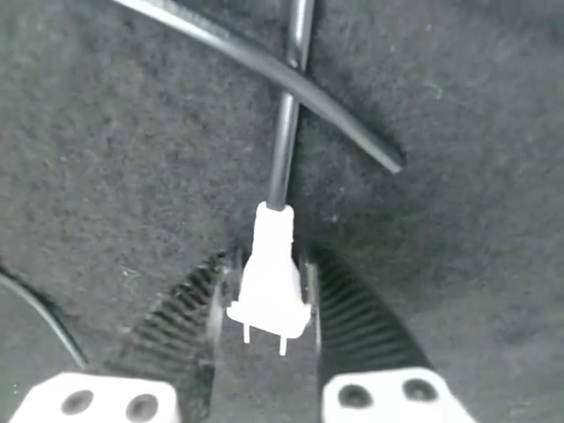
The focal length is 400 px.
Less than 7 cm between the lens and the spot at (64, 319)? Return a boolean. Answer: False
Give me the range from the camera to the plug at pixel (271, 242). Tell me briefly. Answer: Roughly 10.5 cm.
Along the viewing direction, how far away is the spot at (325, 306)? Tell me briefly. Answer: Approximately 10.0 cm.
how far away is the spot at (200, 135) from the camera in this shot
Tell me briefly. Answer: Around 9.3 cm.
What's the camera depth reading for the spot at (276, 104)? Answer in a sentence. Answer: The camera is 8.7 cm from the spot at (276, 104).
